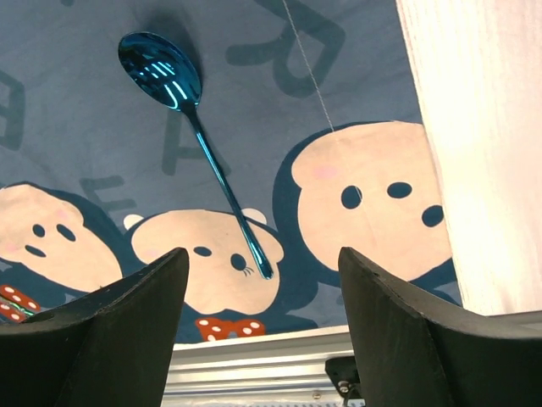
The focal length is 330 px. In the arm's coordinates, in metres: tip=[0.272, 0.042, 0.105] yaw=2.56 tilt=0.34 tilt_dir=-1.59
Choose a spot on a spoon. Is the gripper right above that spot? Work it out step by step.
Spoon: pixel (155, 64)
Where the gripper would land: (289, 162)
Gap right in the picture ≈ -0.071 m
Gap up in the picture ≈ 0.064 m
Picture right, in the arm's axes = (cos(yaw), sin(yaw)) = (cos(2.56), sin(2.56)) = (-0.836, 0.549)
Picture up, in the arm's axes = (-sin(yaw), cos(yaw)) = (-0.549, -0.836)
Move = gap right · picture right + gap up · picture up = -0.071 · (-0.836, 0.549) + 0.064 · (-0.549, -0.836) = (0.024, -0.092) m
Goal = tip + move = (0.272, 0.042) + (0.024, -0.092) = (0.296, -0.050) m
Length of the move = √(0.024² + (-0.092)²) = 0.095 m
Lined up (within 0.02 m)? 0.095 ≥ 0.02, so no
